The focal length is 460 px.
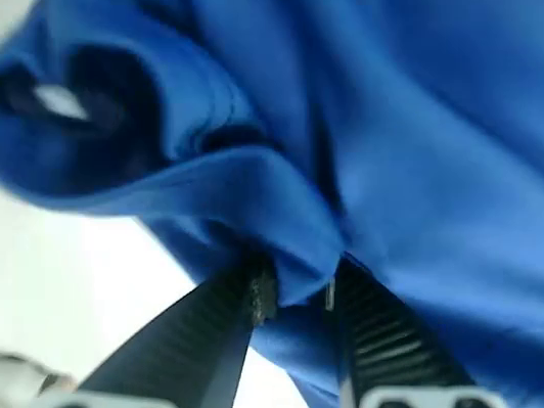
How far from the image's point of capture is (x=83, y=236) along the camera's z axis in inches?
5.80

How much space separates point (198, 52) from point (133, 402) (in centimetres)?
7.4

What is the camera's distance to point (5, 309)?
0.17 meters

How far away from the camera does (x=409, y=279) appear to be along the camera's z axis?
0.12 metres

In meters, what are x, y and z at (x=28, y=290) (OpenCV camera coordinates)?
(-0.084, 0.030, 0.165)

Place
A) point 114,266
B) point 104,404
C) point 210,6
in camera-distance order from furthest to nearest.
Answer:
1. point 114,266
2. point 210,6
3. point 104,404

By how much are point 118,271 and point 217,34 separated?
0.276ft

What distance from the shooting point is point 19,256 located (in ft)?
0.52

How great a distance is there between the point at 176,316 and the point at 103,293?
0.215ft

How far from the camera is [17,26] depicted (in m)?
0.12

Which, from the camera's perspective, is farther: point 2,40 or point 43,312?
point 43,312

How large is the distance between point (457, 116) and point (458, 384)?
0.198 feet

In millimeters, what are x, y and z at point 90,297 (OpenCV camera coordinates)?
(-61, 32, 161)

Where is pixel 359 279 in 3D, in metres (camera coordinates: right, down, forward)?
(0.023, 0.020, 0.118)

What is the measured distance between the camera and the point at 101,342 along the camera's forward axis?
0.17m

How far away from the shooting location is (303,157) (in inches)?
4.70

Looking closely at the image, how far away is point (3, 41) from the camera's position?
0.12m

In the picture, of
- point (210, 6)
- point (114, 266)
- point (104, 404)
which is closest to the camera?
point (104, 404)

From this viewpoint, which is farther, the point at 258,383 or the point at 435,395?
the point at 258,383

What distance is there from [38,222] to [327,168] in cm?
9.2

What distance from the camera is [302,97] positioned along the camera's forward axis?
0.11 m

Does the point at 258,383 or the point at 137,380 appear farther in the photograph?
the point at 258,383
